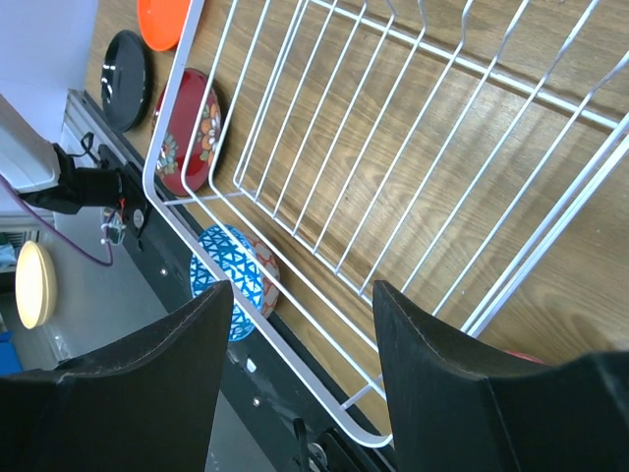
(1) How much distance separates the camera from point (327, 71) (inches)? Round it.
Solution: 14
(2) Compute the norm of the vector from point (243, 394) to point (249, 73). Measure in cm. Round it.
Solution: 38
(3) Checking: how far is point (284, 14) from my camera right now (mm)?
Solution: 391
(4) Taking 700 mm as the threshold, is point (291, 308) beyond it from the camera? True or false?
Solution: False
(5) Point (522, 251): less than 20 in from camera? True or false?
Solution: True
